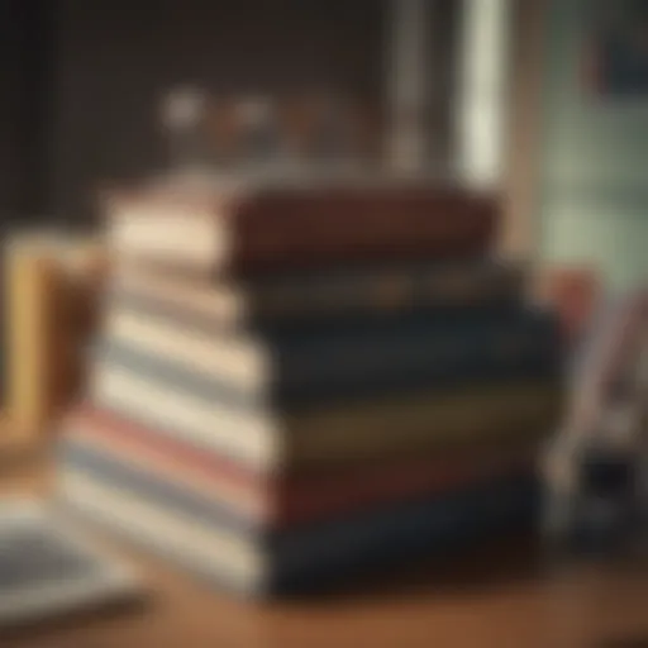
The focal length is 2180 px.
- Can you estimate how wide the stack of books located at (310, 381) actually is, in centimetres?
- about 23.6 cm
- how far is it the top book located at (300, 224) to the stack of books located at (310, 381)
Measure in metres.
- about 0.083 m
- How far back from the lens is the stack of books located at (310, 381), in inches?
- about 40.0 in
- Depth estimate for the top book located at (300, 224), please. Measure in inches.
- about 41.4 in
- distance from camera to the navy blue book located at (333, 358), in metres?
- about 1.024 m
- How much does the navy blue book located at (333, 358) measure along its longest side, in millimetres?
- about 225 mm
